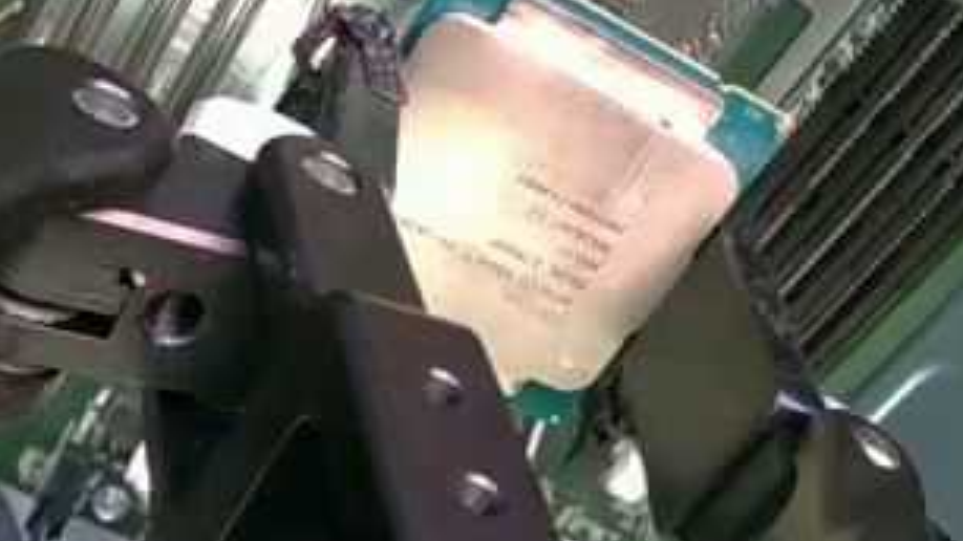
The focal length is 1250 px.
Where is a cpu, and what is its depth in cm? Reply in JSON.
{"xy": [558, 212], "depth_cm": 15.2}
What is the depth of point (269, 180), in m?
0.11
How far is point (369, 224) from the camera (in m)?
0.11
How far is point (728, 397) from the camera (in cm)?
13.8
